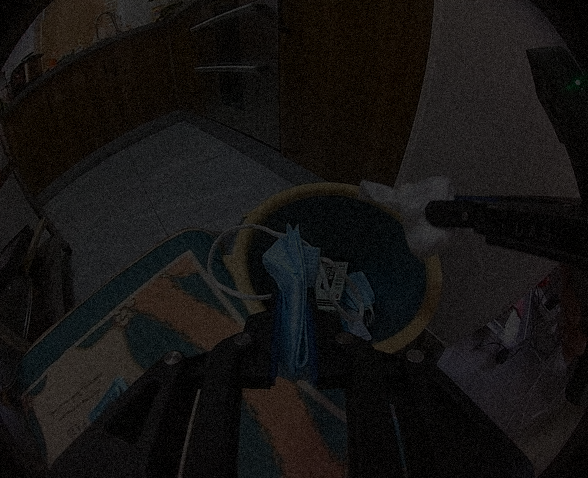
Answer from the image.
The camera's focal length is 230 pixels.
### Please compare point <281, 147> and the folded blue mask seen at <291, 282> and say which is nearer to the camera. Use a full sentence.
Of the folded blue mask seen at <291, 282> and point <281, 147>, the one nearer the lens is the folded blue mask seen at <291, 282>.

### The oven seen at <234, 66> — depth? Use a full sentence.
The distance between the lens and the oven seen at <234, 66> is 0.552m.

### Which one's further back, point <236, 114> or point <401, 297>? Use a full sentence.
Between point <236, 114> and point <401, 297>, the object deeper in the scene is point <236, 114>.

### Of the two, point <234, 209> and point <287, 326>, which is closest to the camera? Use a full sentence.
In the depth comparison of point <234, 209> and point <287, 326>, the closer one is point <287, 326>.

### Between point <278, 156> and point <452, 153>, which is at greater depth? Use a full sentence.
Out of point <278, 156> and point <452, 153>, the one further from the camera is point <278, 156>.

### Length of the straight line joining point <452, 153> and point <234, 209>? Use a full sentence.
The direct distance between point <452, 153> and point <234, 209> works out to 0.607m.

